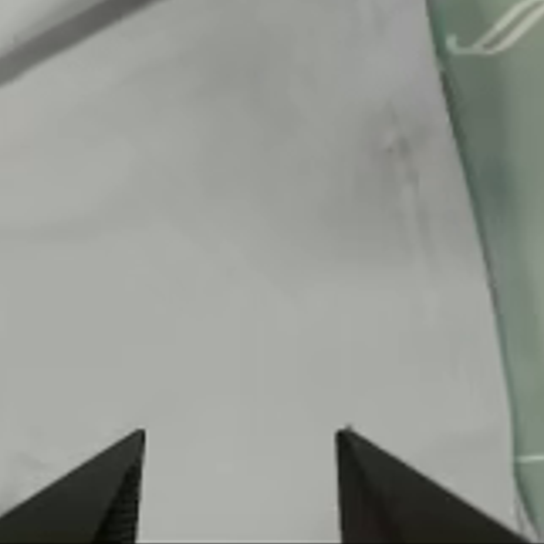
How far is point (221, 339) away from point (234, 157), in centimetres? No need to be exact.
7 cm
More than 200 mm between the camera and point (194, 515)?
yes
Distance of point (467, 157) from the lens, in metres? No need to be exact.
0.22 m
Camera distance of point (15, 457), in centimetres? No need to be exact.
40 cm
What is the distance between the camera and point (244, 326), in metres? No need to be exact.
0.29 m
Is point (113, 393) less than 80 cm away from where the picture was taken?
yes
